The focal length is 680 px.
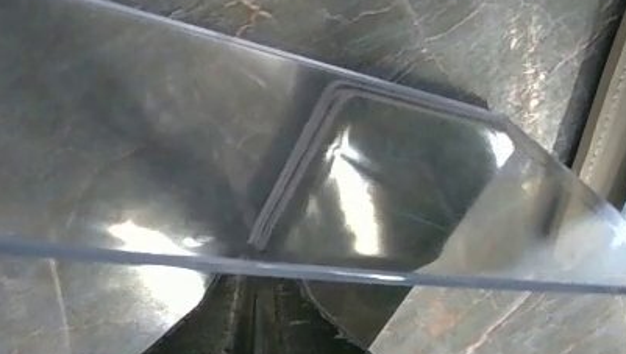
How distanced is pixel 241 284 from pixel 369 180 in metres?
0.05

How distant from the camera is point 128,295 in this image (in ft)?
0.51

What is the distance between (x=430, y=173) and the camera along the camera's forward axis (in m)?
0.17

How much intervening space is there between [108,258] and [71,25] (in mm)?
50

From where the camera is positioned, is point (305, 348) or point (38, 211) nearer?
point (305, 348)

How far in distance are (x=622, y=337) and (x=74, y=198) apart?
24.1cm

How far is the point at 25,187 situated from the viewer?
12.5 cm

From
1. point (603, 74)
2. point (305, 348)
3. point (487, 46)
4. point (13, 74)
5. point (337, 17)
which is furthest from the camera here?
point (603, 74)

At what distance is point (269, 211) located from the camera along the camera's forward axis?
0.16 metres

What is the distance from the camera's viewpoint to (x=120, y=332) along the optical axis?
0.528 feet

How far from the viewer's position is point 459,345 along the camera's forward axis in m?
0.23

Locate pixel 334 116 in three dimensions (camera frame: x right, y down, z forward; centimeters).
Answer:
(0.4, -1.3, 14.6)

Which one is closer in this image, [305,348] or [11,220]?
[305,348]

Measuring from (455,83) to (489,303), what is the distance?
0.318ft

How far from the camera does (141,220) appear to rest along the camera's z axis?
14.2 cm

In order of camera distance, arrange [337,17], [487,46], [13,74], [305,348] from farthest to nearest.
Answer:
[487,46] > [337,17] > [13,74] > [305,348]

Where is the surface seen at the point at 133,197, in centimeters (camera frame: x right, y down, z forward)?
(-3.7, 0.4, 13.7)

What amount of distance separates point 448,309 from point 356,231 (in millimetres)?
62

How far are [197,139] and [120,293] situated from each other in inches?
1.72

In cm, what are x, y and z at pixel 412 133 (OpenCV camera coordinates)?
(2.3, -1.0, 15.9)

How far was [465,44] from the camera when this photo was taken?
0.15 metres

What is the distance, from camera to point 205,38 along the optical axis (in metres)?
0.12

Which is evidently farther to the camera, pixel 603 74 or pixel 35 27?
pixel 603 74
